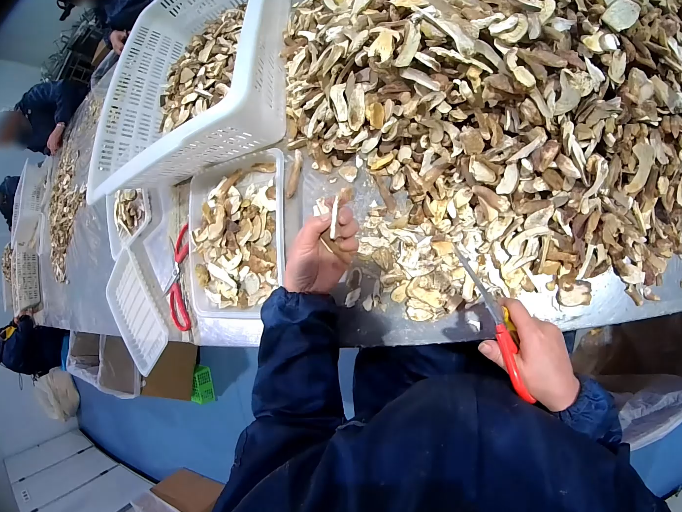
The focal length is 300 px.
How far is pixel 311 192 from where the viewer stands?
45.7cm

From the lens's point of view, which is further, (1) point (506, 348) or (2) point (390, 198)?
(2) point (390, 198)

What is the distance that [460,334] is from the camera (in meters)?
0.38

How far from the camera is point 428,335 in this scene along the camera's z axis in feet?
1.30

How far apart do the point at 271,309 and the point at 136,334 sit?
1.851ft

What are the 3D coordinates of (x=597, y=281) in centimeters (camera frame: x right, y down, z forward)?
(35.2, 2.7, 30.8)

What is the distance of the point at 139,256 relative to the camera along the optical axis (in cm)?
62.1

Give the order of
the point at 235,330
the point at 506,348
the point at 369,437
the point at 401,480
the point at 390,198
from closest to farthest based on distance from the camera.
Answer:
the point at 401,480
the point at 369,437
the point at 506,348
the point at 390,198
the point at 235,330

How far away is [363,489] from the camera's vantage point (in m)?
0.18

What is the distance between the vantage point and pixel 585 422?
204 millimetres

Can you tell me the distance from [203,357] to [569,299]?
1.72 meters

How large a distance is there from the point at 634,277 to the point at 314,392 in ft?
1.56

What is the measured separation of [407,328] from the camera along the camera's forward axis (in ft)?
1.33

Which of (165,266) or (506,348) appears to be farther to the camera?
(165,266)

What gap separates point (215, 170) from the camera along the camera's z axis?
19.64 inches

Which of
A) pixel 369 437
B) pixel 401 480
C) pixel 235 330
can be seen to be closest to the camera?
pixel 401 480

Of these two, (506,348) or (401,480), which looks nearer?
(401,480)

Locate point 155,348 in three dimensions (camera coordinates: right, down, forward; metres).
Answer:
(-0.455, 0.205, 0.609)

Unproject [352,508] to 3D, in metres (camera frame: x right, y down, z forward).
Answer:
(0.001, 0.178, 0.161)

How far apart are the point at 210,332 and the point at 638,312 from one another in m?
0.74

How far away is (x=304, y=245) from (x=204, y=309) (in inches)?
11.52

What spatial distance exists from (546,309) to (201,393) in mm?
1740

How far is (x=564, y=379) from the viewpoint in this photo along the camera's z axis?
23.1 centimetres
